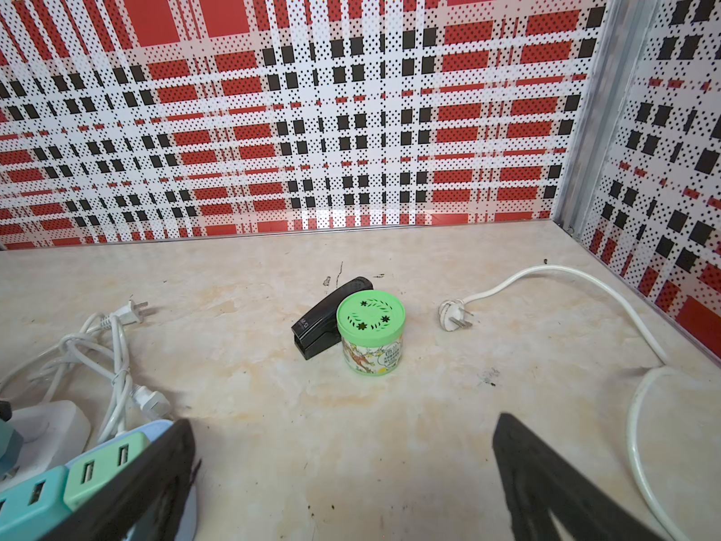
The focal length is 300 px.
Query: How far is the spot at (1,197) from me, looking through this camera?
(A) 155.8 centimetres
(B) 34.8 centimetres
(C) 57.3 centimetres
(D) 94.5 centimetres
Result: C
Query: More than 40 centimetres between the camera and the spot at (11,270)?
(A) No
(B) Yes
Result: B
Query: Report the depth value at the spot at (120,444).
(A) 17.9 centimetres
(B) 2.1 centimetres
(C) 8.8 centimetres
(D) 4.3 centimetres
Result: A
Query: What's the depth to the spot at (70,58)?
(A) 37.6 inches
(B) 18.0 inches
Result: B
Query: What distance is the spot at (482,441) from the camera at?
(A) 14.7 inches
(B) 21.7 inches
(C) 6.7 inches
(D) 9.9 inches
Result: D
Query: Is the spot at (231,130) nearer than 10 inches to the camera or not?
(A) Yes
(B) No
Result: B
